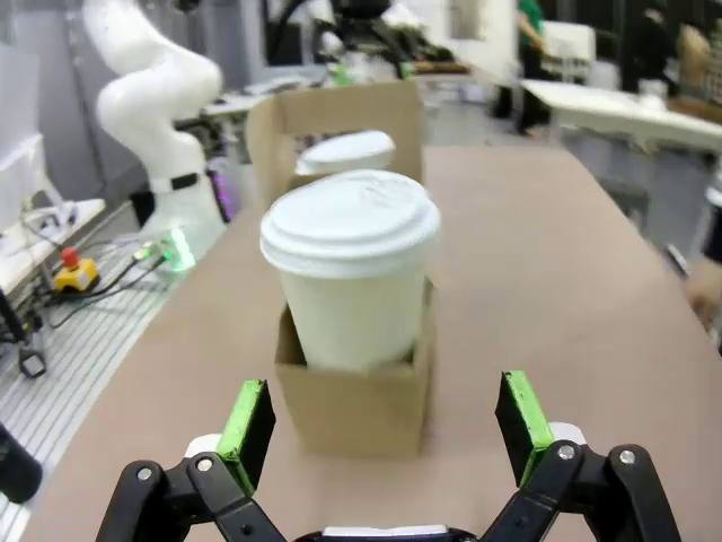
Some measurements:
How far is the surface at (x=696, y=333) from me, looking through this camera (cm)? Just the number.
31.1
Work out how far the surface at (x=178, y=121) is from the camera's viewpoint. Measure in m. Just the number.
0.681
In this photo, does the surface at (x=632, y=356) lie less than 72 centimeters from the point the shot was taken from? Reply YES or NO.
YES
